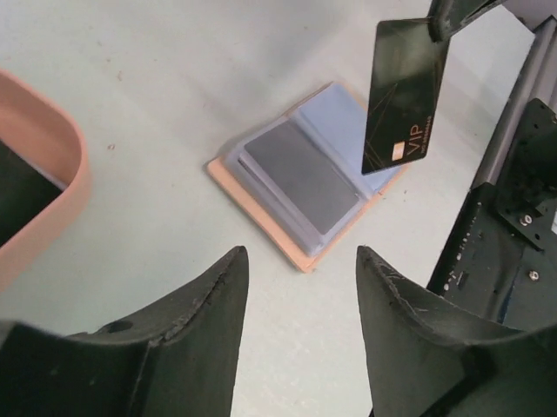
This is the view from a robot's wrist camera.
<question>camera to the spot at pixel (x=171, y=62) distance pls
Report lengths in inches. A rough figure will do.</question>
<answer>12in</answer>
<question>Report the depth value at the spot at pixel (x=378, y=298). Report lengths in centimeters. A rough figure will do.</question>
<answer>10cm</answer>
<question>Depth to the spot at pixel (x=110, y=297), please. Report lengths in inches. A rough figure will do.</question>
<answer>9in</answer>
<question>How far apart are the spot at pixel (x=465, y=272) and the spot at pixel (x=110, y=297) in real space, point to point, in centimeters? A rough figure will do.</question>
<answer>27cm</answer>
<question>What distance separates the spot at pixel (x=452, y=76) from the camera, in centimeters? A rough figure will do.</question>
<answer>41cm</answer>
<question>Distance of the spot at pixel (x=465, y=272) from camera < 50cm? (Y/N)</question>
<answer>Y</answer>
